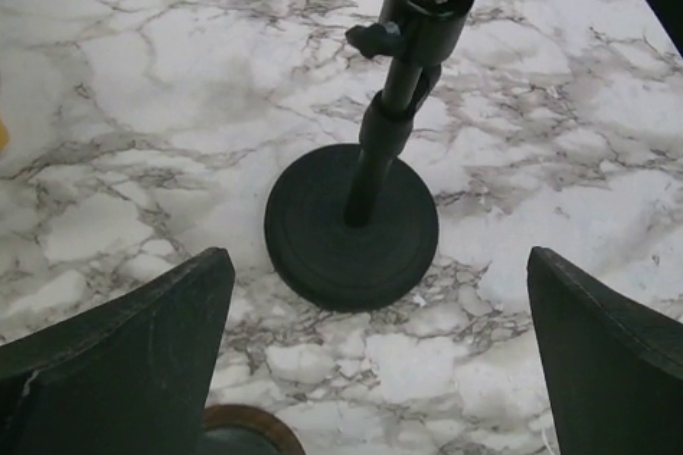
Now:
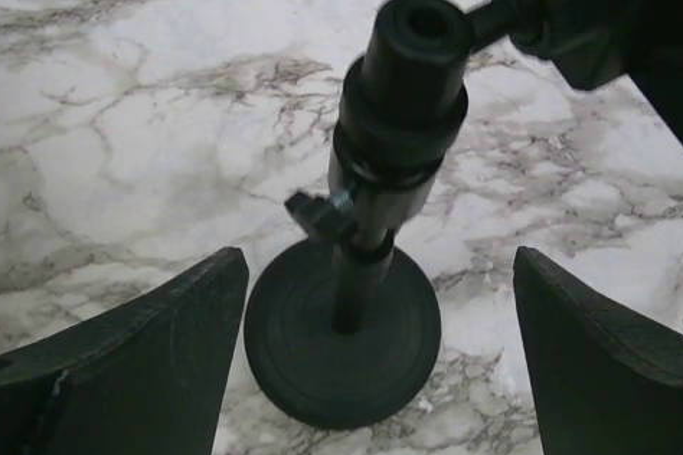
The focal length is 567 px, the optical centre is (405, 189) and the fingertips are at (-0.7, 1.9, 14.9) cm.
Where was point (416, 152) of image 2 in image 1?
out of view
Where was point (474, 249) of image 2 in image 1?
[472, 175]
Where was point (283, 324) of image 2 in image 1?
[300, 214]
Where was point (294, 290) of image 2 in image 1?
[312, 186]
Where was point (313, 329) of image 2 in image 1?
[327, 219]
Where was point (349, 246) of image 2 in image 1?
[374, 108]
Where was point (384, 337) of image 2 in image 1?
[387, 235]
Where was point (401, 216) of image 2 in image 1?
[433, 55]
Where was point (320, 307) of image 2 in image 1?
[335, 201]
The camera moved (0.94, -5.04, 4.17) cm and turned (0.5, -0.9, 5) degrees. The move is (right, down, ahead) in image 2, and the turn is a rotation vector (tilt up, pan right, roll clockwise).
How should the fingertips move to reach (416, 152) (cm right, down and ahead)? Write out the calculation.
In image 1: out of view, so can't triangulate
Depth by eye ≈ 11.8 cm
Right of the camera = (x - centre x) * depth / focal length = (416 - 405) * 11.8 / 567 = 0.2 cm
Down from the camera = (y - centre y) * depth / focal length = (152 - 189) * 11.8 / 567 = -0.8 cm
Offset = (right, down, depth) - fingertips = (0.2, -0.8, 11.8) - (-0.7, 1.9, 14.9) = (0.9, -2.7, -3.1) cm
Between the fingers? no
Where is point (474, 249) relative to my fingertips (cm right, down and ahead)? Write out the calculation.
In image 1: (472, 175)
Lens distortion: small
Without the rotation = (472, 175) rotated by (-0.5, 0.9, -5) degrees = (480, 174)
Parallax in y = 174 - 249 = -75 px
Pixels from centre = 174 - 189 = -15 px
Depth = (focal length * move down - pixels from centre * move ahead) / parallax = (567 * (-5.04) - (-15) * 4.17) / (-75) = (-2857.68 - (-62.55)) / (-75) = -2795.13 / (-75) = 37.3 cm
Right of the camera = (x - centre x) * depth / focal length = (474 - 405) * 37.3 / 567 = 4.5 cm
Down from the camera = (y - centre y) * depth / focal length = (249 - 189) * 37.3 / 567 = 3.9 cm
Offset = (right, down, depth) - fingertips = (4.5, 3.9, 37.3) - (-0.7, 1.9, 14.9) = (5.2, 2.0, 22.4) cm
Between the fingers? no
